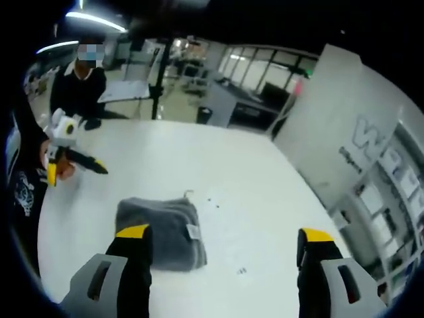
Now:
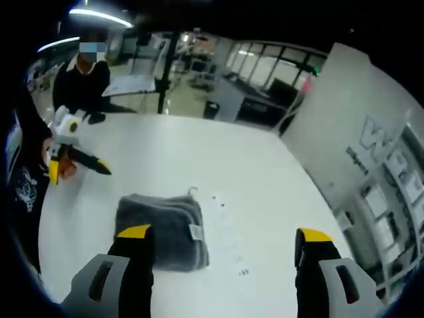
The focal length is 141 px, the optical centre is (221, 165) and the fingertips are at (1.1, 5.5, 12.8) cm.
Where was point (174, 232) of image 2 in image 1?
[172, 232]
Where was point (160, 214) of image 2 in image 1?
[158, 215]
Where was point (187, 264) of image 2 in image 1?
[185, 263]
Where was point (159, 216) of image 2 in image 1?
[157, 217]
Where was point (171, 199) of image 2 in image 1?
[169, 202]
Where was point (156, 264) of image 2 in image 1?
[154, 264]
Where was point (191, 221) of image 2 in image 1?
[188, 221]
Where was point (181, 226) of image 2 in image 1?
[179, 227]
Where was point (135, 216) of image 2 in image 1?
[134, 217]
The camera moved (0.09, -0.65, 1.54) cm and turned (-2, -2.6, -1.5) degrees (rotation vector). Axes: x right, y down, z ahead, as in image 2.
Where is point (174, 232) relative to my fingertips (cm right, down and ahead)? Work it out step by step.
In image 1: (172, 232)
Lens distortion: too large to triangulate
Depth ≈ 23.8 cm
Right of the camera ≈ -9.0 cm
Down from the camera ≈ 12.9 cm
Offset = (right, down, depth) - fingertips = (-9.0, 12.9, 23.8) - (1.1, 5.5, 12.8) = (-10.1, 7.4, 11.0) cm
Between the fingers? no
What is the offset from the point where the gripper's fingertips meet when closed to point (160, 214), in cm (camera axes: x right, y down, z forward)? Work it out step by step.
In image 1: (158, 215)
Lens distortion: too large to triangulate
Depth ≈ 25.7 cm
Right of the camera ≈ -12.5 cm
Down from the camera ≈ 10.0 cm
Offset = (right, down, depth) - fingertips = (-12.5, 10.0, 25.7) - (1.1, 5.5, 12.8) = (-13.6, 4.5, 12.9) cm
Between the fingers? no
